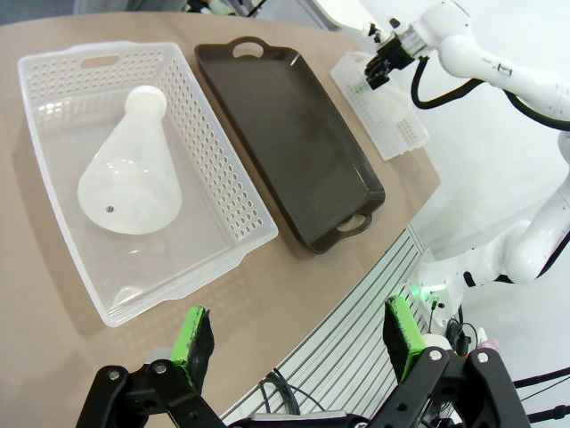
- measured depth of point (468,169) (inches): 57.1
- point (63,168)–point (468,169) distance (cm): 166.3
